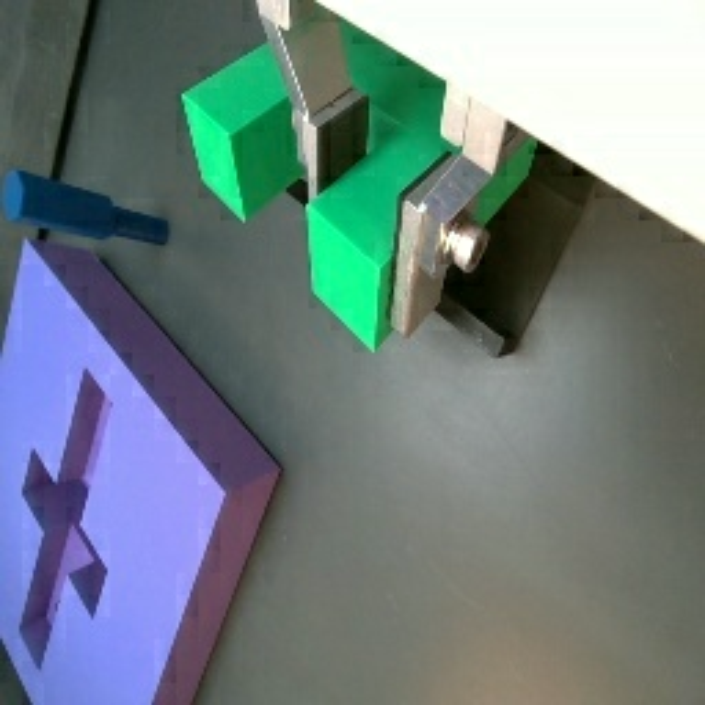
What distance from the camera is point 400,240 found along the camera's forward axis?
12.5 centimetres

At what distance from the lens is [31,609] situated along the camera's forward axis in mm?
338

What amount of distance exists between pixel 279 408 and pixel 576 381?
169mm

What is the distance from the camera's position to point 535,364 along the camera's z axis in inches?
8.09

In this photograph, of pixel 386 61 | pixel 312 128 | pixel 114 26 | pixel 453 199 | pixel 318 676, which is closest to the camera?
pixel 453 199

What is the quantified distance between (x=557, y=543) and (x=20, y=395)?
0.372m

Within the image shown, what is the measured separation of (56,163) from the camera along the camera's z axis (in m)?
0.392

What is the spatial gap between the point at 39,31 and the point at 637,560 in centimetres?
48.9

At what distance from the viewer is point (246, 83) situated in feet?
0.578

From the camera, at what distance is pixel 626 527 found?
0.189m

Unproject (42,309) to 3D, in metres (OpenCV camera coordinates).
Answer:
(-0.218, -0.025, 0.309)

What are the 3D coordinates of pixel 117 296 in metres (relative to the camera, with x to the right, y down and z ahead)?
(-0.172, -0.034, 0.324)

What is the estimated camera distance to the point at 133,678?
0.882 ft

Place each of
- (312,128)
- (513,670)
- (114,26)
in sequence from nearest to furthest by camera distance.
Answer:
(312,128) → (513,670) → (114,26)

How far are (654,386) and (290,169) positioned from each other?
0.172 m

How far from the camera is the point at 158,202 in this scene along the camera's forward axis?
0.328 m

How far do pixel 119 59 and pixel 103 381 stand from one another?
0.678 feet

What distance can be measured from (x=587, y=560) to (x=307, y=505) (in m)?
0.153

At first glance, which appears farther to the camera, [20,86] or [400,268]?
[20,86]

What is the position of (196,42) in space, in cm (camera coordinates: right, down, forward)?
(-10.5, -16.8, 30.6)

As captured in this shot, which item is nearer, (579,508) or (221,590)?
(579,508)

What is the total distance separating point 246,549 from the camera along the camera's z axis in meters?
0.282

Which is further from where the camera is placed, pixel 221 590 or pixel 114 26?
pixel 114 26
